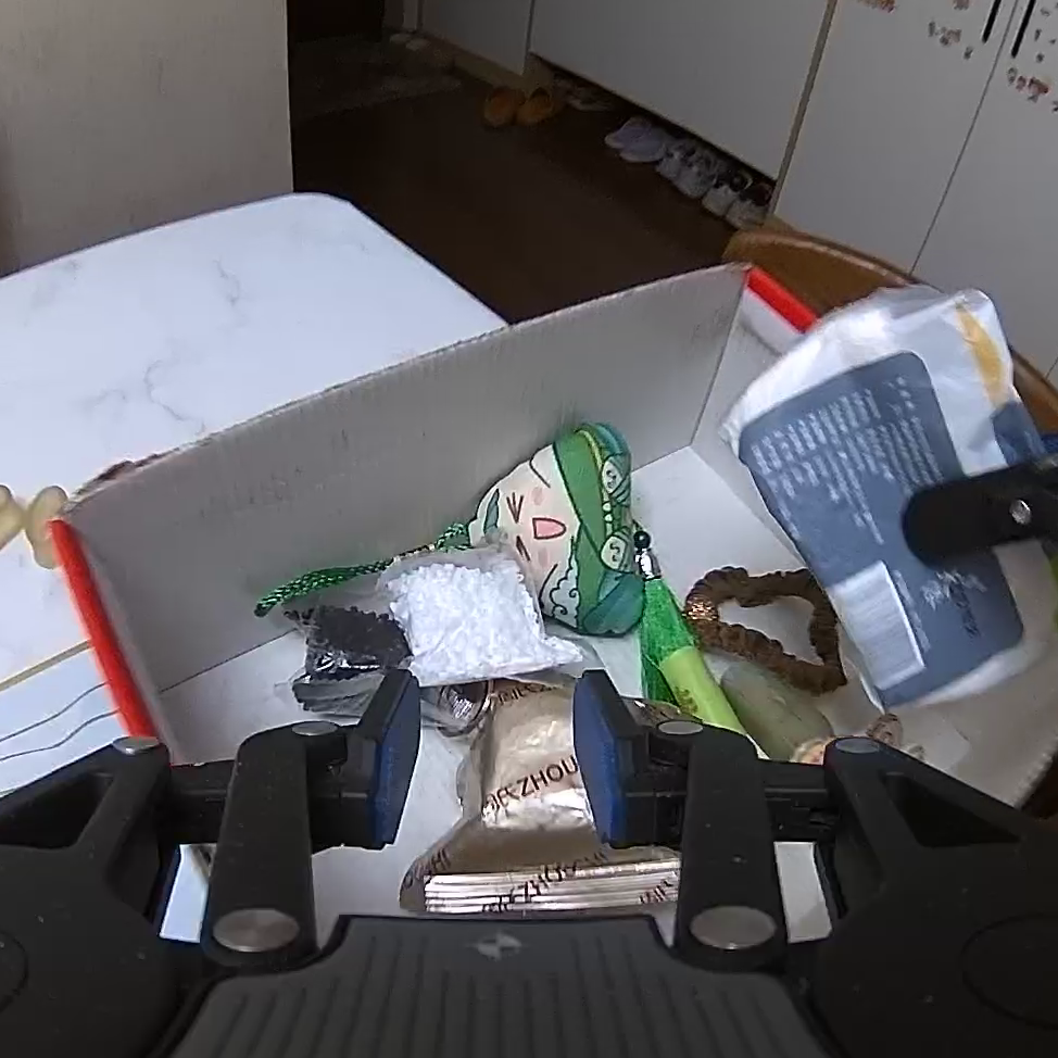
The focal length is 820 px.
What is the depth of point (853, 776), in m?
0.086
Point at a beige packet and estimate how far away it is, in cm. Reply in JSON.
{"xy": [527, 793], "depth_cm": 24.4}
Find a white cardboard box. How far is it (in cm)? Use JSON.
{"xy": [397, 445], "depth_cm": 27.8}
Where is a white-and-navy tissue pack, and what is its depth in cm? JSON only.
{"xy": [874, 489], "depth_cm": 18.8}
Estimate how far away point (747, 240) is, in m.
0.534
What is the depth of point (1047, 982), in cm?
4.4
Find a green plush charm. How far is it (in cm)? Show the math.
Location: (581, 532)
Opposite edges: (522, 463), (641, 588)
Span in pixels = √((641 − 522)² + (588 − 463)²) = 173 px
Real span ≈ 6.7 cm
Distance from the camera = focal length × real span / span in pixels = 820 × 6.7 / 173 = 31.8 cm
